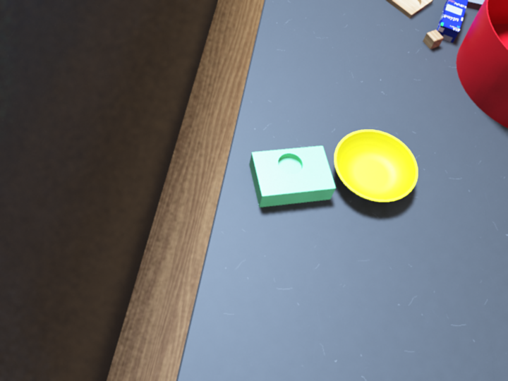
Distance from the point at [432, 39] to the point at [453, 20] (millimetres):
57 mm
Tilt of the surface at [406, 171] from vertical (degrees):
40 degrees
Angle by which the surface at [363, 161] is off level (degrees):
0 degrees
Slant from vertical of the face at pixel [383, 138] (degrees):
31 degrees
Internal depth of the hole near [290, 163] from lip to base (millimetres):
9 mm
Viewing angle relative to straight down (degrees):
32 degrees
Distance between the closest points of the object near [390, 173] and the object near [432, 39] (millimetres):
221 mm
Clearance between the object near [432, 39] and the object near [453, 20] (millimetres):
7 mm
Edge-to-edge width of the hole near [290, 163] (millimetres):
33 mm
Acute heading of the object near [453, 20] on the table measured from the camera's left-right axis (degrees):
69 degrees
